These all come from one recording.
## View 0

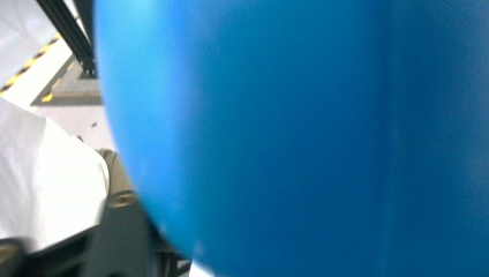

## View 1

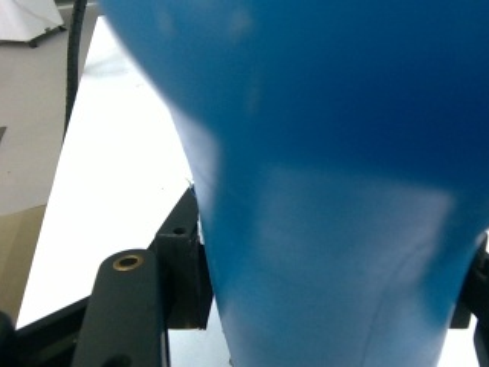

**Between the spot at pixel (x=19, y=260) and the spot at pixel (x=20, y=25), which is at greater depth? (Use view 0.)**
The spot at pixel (x=20, y=25)

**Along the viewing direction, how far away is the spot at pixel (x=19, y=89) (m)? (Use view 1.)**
2.04 m

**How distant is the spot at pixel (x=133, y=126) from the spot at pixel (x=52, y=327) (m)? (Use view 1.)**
0.25 m

